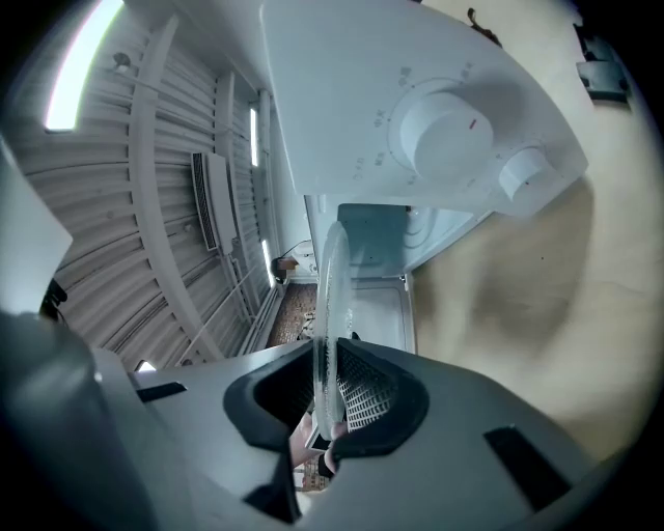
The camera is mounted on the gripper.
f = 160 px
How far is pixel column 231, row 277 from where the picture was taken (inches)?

103.4

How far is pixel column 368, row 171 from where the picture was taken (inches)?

3.0

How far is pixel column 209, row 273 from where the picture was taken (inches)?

90.0

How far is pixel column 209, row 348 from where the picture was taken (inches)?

68.7

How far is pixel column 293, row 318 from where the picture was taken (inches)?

156.5

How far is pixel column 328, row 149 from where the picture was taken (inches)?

2.5

